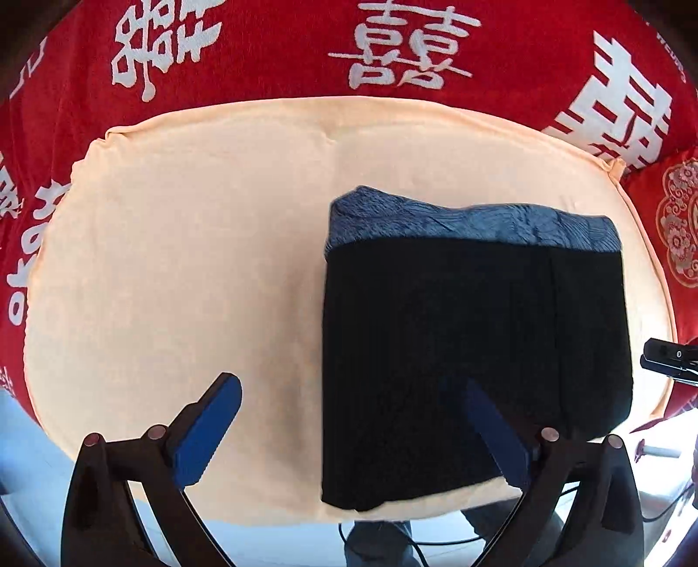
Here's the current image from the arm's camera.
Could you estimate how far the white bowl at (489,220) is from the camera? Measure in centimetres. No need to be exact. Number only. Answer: No white bowl in view
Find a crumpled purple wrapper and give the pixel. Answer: Not visible
So is the black pants at (470,344) further from the camera than 29 centimeters, would you say? Write 1 for yes and 0 for no. Answer: 0
Relative to the blue patterned waistband at (470,222), how far back does the spot at pixel (376,88) sit? Measure in centimetres. No need to be exact. Number only. Answer: 11
i need the depth for the spot at pixel (567,341)
Measure in centimetres. No need to be exact. Number only. Answer: 14
